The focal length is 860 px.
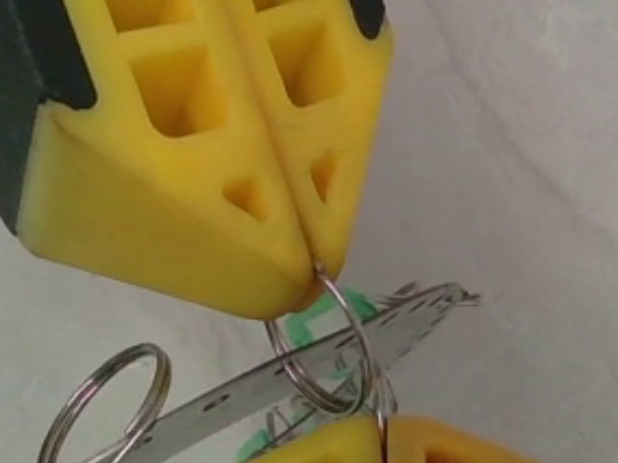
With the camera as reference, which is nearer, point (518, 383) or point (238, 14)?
point (238, 14)

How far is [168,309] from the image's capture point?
0.356 metres

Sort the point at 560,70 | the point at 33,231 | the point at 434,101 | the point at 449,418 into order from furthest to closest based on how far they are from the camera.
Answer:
the point at 560,70
the point at 434,101
the point at 449,418
the point at 33,231

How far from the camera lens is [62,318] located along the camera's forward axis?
1.125 ft

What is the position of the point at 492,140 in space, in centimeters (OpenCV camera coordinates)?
(9.6, -4.8, 44.0)

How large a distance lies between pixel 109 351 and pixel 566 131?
266mm

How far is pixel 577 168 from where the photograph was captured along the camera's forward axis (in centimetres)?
44.9

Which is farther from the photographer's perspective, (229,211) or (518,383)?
(518,383)

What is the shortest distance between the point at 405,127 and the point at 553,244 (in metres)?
0.095

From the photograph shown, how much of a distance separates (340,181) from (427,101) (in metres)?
0.338

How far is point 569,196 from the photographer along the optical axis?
0.439m

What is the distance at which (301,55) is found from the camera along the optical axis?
115 mm

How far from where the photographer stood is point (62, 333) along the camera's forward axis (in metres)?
0.340

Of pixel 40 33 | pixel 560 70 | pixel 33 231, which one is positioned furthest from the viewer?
pixel 560 70

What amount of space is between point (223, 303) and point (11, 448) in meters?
0.235

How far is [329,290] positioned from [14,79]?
0.149ft

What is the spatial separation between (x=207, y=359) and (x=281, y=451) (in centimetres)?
27.1

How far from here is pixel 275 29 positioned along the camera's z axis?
0.109m

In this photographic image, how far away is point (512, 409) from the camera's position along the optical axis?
380 mm

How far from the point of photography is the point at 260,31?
0.352 ft

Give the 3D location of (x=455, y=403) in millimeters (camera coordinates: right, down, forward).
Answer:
(64, 74, 374)

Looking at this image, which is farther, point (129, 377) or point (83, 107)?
point (129, 377)

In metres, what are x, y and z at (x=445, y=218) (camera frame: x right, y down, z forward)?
(0.066, -0.007, 0.412)
